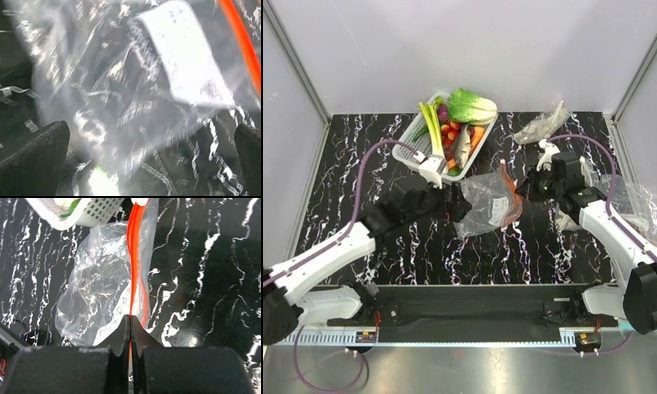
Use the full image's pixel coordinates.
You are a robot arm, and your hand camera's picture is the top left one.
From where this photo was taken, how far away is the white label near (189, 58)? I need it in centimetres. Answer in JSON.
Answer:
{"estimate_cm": 38.8}
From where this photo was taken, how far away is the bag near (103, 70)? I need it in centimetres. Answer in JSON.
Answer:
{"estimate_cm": 33.9}
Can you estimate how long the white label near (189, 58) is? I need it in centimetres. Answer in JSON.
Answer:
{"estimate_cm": 14.4}
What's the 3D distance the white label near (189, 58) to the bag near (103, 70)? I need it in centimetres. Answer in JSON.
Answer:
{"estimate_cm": 11.8}
